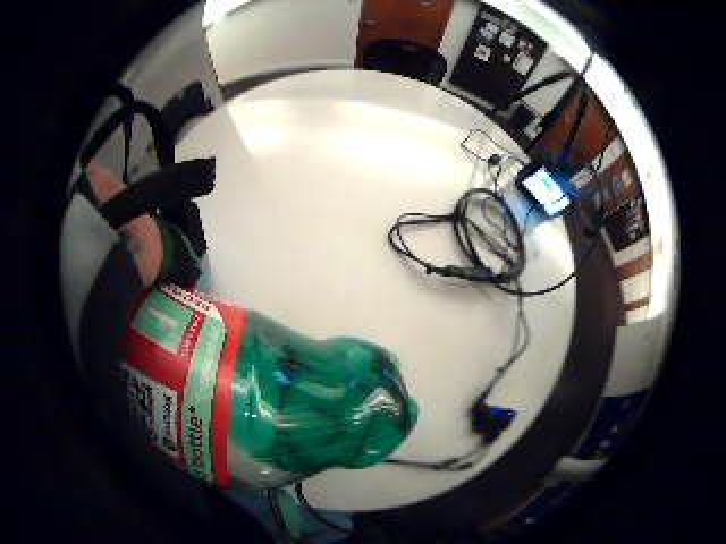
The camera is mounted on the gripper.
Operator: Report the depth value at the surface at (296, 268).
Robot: Approximately 196 mm.
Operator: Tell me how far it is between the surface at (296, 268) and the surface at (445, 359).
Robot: Approximately 218 mm.
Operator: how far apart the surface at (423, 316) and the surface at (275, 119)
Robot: Approximately 470 mm.
